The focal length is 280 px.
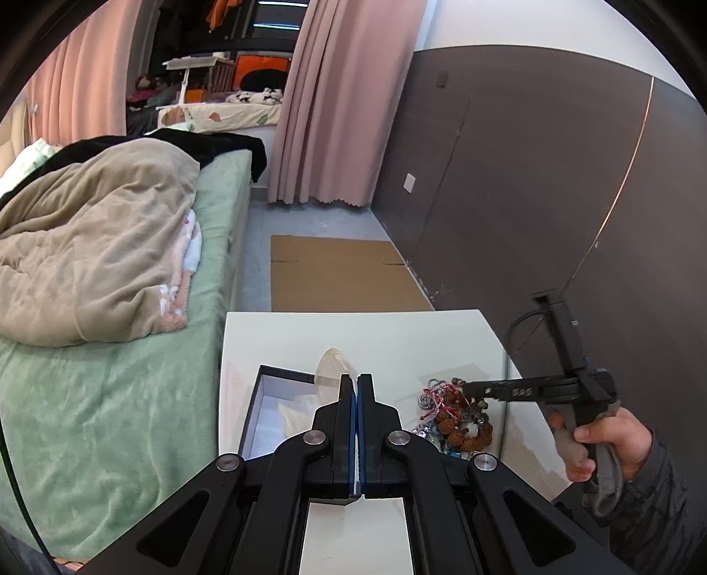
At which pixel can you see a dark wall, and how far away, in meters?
(554, 200), 0.619 meters

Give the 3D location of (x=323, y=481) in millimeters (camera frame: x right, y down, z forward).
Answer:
(-8, 52, 61)

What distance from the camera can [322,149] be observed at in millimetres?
1507

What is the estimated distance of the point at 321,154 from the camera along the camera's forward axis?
1531 millimetres

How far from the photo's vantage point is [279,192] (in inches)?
62.75

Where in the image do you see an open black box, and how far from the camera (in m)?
[280,407], 0.276 m

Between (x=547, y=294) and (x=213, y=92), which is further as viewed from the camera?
(x=213, y=92)

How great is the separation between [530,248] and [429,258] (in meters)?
0.57

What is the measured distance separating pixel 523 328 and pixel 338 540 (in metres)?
0.79

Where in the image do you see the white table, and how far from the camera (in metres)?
[397, 331], 0.417 metres

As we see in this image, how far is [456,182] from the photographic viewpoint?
1059 mm

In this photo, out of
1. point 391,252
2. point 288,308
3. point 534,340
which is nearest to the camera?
point 534,340

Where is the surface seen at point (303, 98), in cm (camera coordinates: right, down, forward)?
(-26.9, -103.3, 123.6)

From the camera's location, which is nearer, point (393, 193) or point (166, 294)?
point (166, 294)

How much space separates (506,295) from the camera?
2.683ft

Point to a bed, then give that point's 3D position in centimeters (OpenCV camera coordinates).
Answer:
(126, 358), at (-29.7, 8.4, 26.4)

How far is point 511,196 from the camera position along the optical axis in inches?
30.92

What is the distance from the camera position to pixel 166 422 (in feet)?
0.74

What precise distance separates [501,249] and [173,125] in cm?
159.8

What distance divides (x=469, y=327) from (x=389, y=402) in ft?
0.73

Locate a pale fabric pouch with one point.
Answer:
(334,369)

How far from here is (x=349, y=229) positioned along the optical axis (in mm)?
1626
